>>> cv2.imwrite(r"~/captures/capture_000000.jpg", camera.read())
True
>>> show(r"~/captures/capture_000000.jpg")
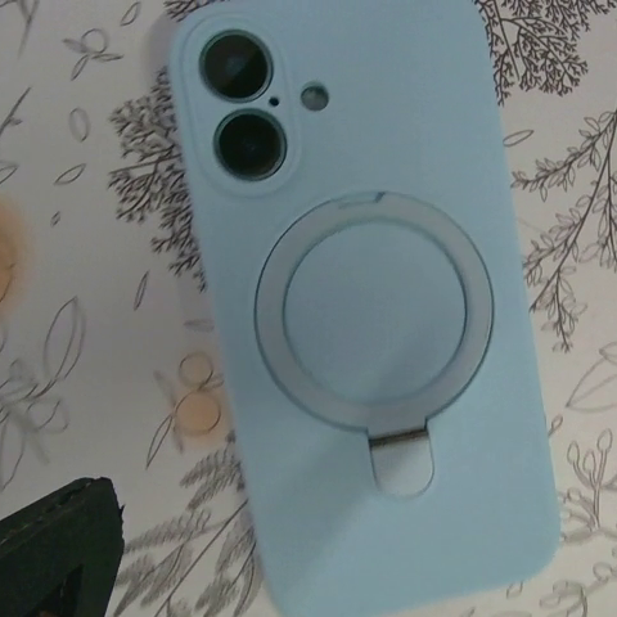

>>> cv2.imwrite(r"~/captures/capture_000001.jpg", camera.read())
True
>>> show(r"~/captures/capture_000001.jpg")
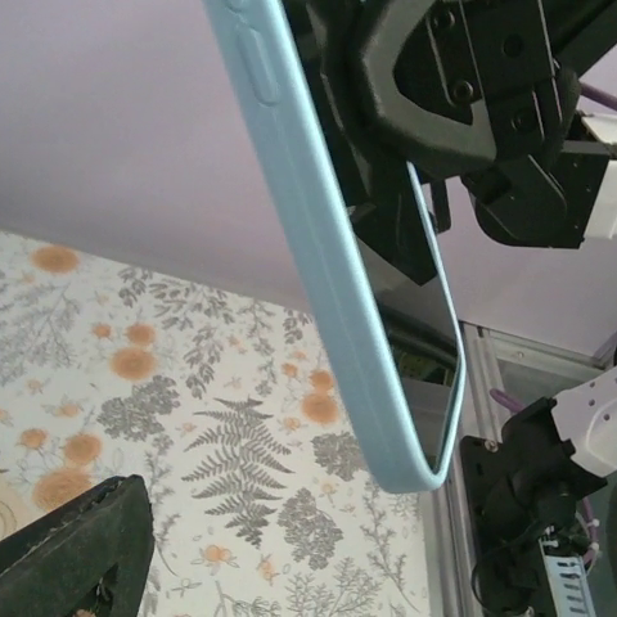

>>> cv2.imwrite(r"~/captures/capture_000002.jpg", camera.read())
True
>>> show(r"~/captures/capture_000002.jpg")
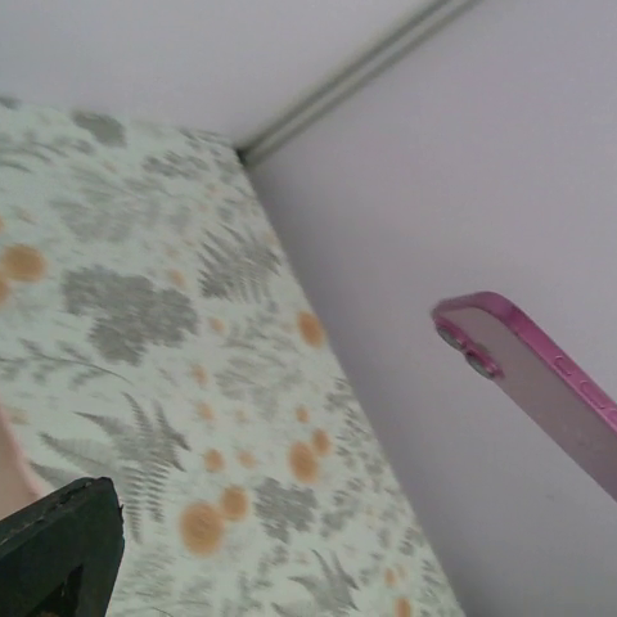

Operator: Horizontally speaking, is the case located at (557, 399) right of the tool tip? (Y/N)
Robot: Y.
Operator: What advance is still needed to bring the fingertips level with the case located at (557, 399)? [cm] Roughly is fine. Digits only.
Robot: 10
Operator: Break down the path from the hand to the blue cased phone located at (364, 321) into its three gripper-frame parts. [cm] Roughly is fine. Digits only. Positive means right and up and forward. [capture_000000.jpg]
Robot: [0, 1, 5]
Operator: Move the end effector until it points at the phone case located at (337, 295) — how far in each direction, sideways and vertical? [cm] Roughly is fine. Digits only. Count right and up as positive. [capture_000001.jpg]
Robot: [-1, 3]
